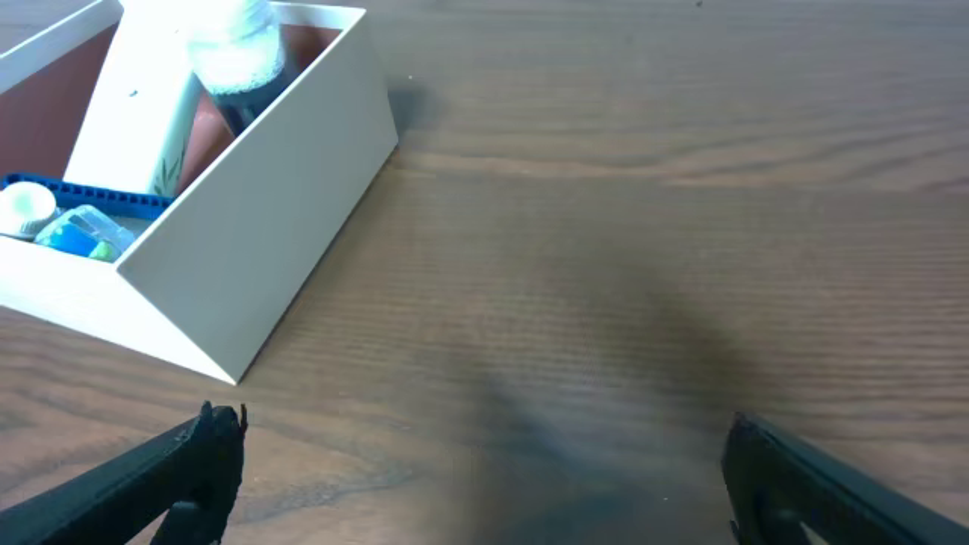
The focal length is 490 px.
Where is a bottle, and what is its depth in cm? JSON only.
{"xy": [233, 32], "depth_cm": 22.4}
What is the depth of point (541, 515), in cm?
19.0
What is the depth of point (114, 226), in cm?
18.7
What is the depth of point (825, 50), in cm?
36.6
